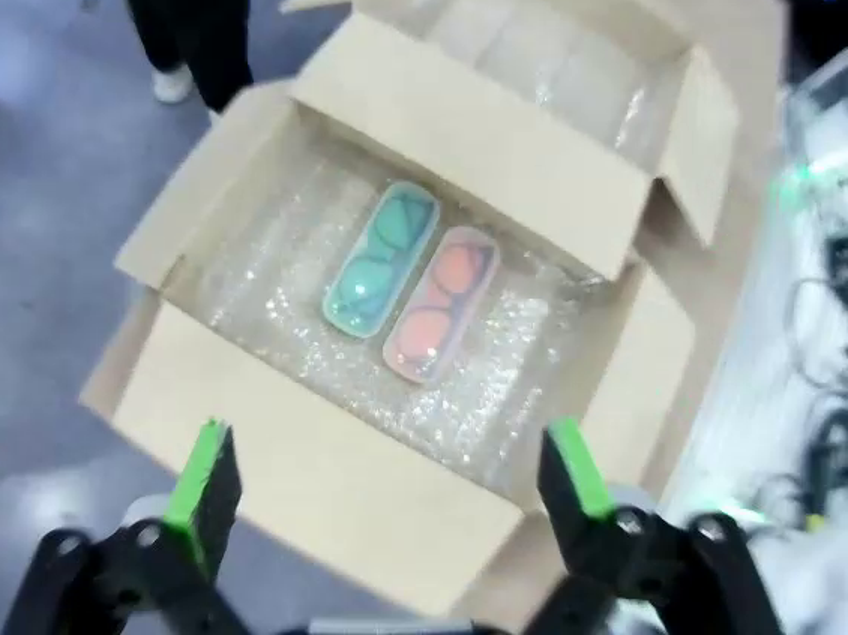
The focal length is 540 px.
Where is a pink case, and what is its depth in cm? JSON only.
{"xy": [442, 302], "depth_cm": 54.1}
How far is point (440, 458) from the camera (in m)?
0.506
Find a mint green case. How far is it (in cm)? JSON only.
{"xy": [381, 257], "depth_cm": 53.4}
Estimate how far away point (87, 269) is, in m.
1.431
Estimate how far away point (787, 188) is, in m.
0.723
